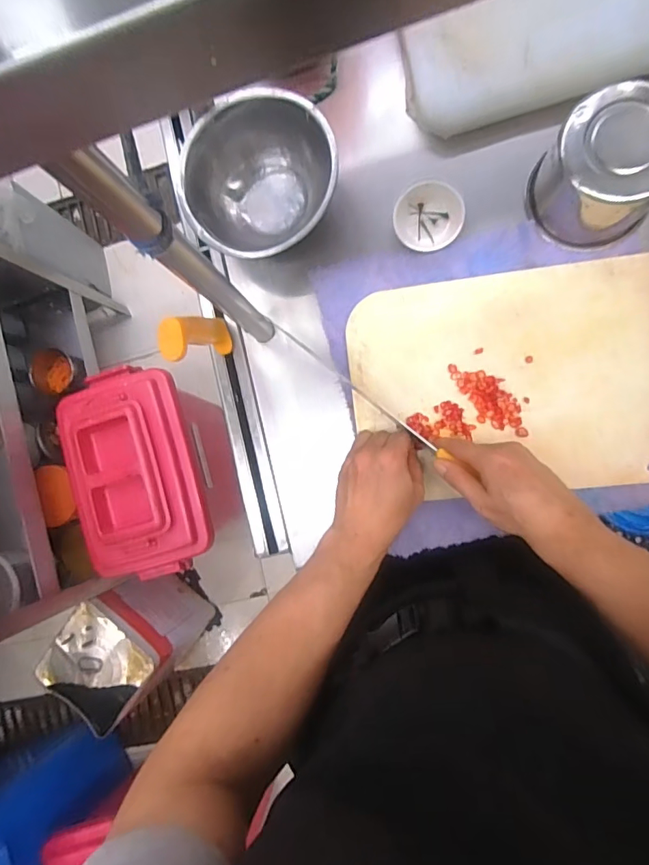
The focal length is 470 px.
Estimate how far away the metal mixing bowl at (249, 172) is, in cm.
51.9
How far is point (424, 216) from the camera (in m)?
0.498
